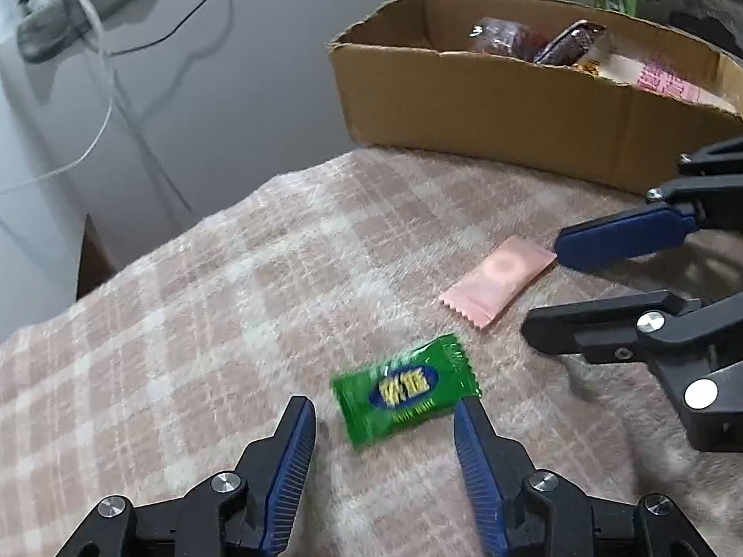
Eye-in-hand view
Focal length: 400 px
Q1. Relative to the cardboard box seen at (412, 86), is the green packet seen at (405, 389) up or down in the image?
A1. Down

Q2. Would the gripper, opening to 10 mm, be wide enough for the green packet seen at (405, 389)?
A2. No

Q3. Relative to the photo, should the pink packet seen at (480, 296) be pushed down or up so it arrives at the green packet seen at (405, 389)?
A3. Down

